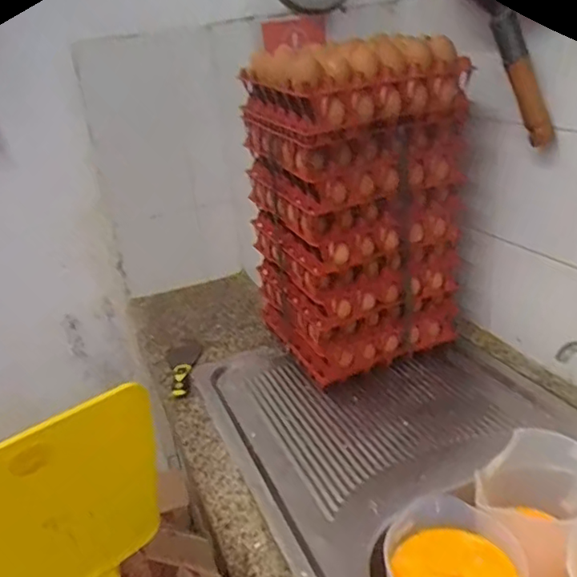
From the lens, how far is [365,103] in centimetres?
84.7

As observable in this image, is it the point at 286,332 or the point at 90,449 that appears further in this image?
the point at 286,332

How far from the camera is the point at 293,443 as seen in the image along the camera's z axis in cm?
93.6

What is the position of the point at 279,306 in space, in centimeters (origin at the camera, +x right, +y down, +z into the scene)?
(-1.9, 3.6, 116.9)

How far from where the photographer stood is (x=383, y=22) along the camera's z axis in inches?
45.18

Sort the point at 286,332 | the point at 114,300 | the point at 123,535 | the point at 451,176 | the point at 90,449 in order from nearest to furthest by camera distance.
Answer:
the point at 90,449, the point at 123,535, the point at 451,176, the point at 286,332, the point at 114,300

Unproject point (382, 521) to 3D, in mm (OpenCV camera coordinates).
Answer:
(121, 299, 747)

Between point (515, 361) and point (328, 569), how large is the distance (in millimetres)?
536

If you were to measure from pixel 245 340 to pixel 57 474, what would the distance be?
0.572m

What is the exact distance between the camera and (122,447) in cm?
78.6

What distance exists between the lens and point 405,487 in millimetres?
795

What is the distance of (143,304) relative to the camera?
58.58 inches

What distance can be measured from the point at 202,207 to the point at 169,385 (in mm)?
690

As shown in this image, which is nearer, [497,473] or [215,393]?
[497,473]

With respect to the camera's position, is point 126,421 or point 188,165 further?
point 188,165

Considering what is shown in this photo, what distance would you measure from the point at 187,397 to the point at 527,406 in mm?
577

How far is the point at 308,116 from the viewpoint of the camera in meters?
0.857

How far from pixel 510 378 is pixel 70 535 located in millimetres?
736

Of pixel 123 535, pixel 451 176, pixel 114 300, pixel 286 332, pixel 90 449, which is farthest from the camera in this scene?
pixel 114 300

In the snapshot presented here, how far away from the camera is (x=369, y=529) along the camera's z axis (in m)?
0.743

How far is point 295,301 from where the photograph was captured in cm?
108.8

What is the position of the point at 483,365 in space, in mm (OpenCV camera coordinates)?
(351, 139, 1046)

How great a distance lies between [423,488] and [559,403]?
302 mm
